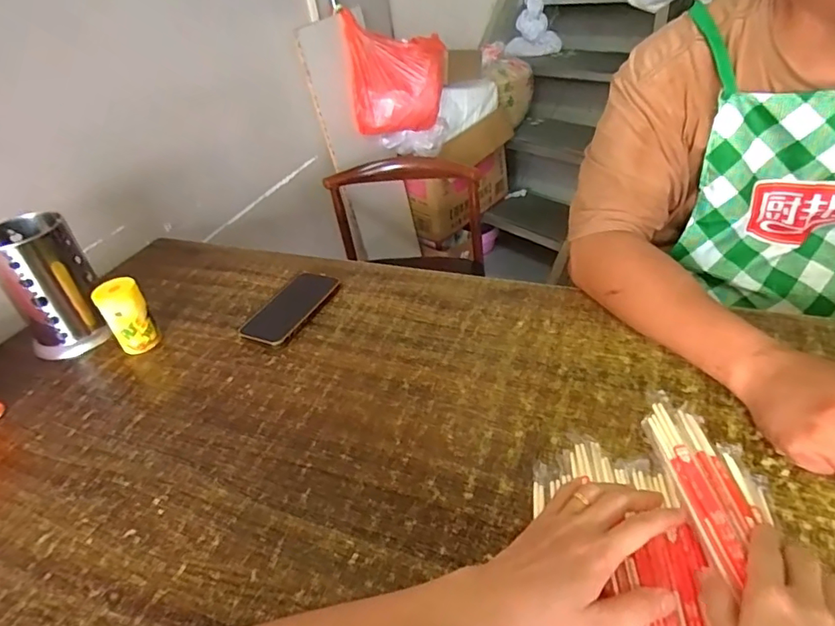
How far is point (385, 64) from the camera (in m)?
1.378
